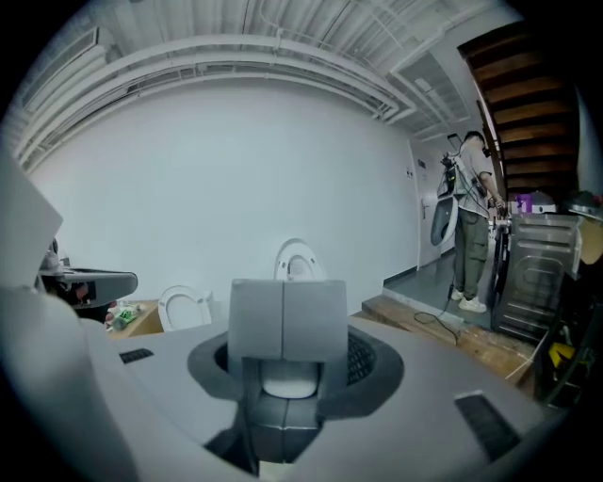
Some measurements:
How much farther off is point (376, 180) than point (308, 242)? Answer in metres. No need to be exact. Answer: The gap is 0.3 m.
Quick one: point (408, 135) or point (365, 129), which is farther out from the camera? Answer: Point (408, 135) is more distant.
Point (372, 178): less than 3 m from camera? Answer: Yes
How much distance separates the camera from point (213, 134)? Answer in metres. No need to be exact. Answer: About 0.9 m.
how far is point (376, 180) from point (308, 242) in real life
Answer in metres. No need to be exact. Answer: Roughly 1.2 m in a straight line.
